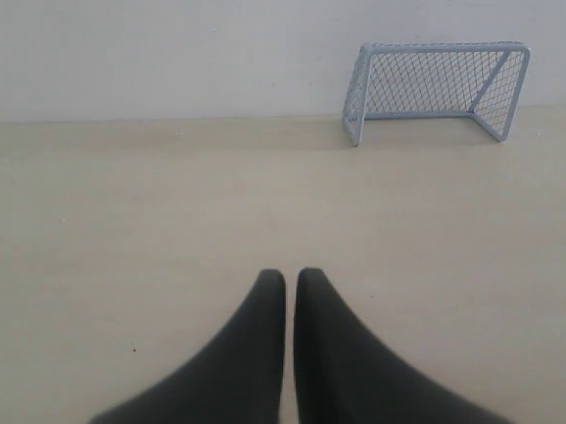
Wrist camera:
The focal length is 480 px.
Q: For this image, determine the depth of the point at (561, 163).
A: The depth is 57.7 centimeters.
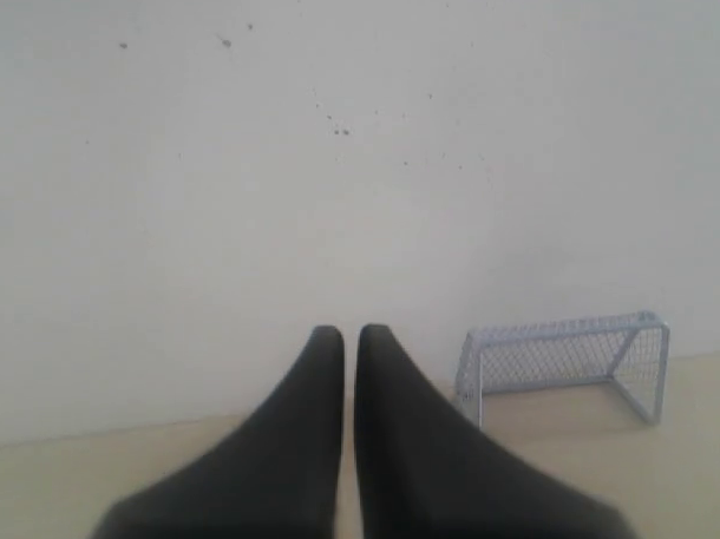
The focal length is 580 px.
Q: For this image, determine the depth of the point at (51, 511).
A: The depth is 58.1 centimeters.
